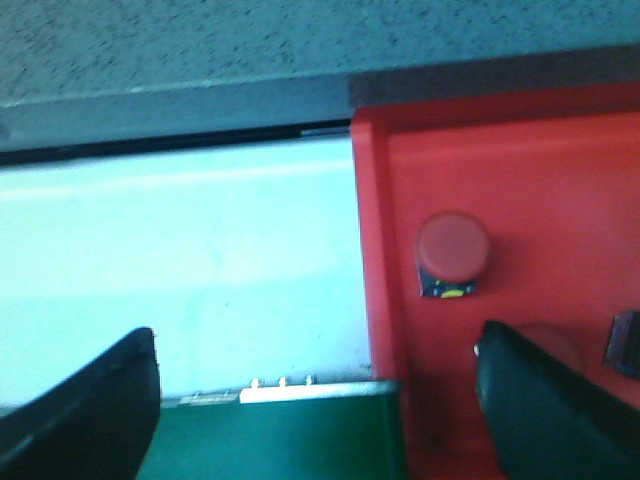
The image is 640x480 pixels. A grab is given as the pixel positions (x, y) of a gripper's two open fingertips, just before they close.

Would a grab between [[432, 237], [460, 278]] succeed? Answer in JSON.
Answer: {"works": false, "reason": "too_narrow"}

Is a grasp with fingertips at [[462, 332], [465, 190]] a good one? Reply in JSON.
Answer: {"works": true}

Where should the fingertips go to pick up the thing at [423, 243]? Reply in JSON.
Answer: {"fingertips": [[398, 232], [496, 284]]}

